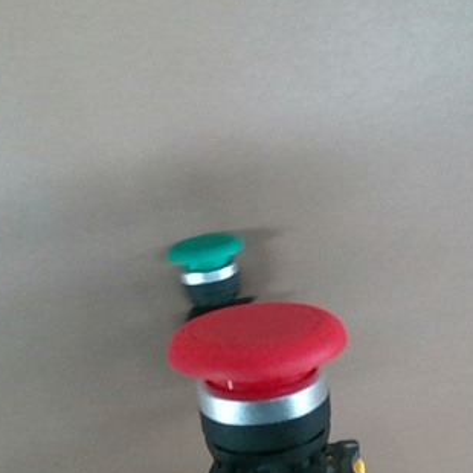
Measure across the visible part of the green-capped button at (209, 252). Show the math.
Real size: about 3.6 cm
Edges: (170, 252), (238, 252)
Size in pixels = 238 - 170 = 68 px
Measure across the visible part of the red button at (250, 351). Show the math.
Real size: about 4.0 cm
Edges: (170, 362), (346, 340)
Size in pixels = sqrt((346 - 170)^2 + (362 - 340)^2) = 177 px
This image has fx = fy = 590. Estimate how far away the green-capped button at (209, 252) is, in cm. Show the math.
Distance from the camera = focal length * real size / size in pixels = 590 * 3.6 / 68 = 31.2 cm
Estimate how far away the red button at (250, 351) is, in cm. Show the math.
Distance from the camera = focal length * real size / size in pixels = 590 * 4.0 / 177 = 13.3 cm
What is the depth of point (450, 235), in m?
0.324
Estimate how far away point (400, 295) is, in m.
0.334
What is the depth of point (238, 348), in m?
0.128
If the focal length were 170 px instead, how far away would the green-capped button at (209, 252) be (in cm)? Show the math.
Distance from the camera = focal length * real size / size in pixels = 170 * 3.6 / 68 = 9.0 cm
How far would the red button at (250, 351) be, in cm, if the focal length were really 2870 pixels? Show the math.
Distance from the camera = focal length * real size / size in pixels = 2870 * 4.0 / 177 = 64.9 cm
